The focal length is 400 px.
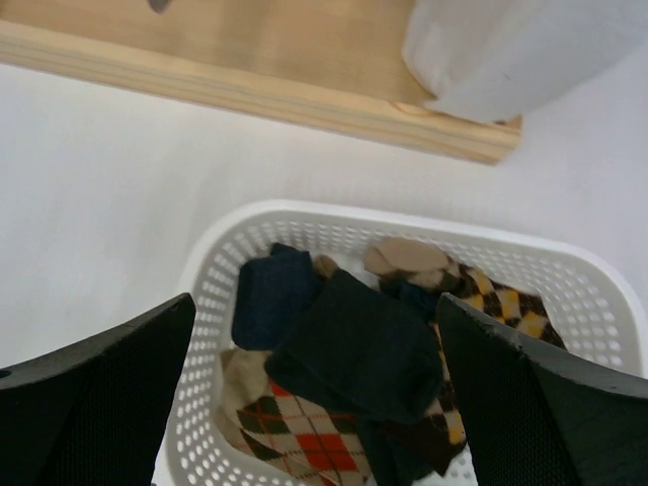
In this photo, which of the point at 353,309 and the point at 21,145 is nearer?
the point at 353,309

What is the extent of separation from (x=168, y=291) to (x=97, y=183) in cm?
12.9

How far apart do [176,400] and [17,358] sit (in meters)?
0.180

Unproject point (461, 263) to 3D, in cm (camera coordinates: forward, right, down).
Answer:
(34.5, 12.0, 1.5)

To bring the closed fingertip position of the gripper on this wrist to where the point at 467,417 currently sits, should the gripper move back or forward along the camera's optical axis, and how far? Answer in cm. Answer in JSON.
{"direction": "back", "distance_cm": 2.7}

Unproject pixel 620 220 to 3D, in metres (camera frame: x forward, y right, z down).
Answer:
(0.407, 0.308, -0.027)

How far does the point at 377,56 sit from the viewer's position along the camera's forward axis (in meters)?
0.427

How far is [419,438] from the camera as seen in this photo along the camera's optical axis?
12.26 inches

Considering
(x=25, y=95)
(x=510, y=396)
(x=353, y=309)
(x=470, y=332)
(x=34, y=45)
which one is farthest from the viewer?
(x=25, y=95)

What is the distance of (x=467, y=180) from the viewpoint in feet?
1.334

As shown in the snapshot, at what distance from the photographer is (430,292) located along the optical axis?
34.5 centimetres

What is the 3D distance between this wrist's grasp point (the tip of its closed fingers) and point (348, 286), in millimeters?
170

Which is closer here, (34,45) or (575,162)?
(34,45)

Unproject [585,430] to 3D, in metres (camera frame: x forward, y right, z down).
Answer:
(0.067, 0.045, 0.032)

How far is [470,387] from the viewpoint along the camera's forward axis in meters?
0.120

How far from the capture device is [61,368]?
0.264ft

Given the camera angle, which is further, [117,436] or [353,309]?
[353,309]

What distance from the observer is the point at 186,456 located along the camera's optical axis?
28.0cm

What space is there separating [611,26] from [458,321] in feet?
0.595

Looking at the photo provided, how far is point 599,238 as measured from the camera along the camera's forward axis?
1.317 feet

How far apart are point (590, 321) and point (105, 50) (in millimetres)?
491

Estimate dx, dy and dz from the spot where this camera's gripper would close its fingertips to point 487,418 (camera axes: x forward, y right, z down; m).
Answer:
(-0.042, 0.048, 0.027)

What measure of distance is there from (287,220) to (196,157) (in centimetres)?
14.5

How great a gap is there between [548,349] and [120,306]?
36.1cm

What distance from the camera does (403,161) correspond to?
0.408 meters

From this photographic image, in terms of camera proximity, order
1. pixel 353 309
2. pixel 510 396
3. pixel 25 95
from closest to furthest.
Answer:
1. pixel 510 396
2. pixel 353 309
3. pixel 25 95

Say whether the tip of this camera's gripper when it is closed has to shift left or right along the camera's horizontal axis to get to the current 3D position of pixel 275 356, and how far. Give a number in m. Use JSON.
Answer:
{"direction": "left", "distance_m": 0.032}
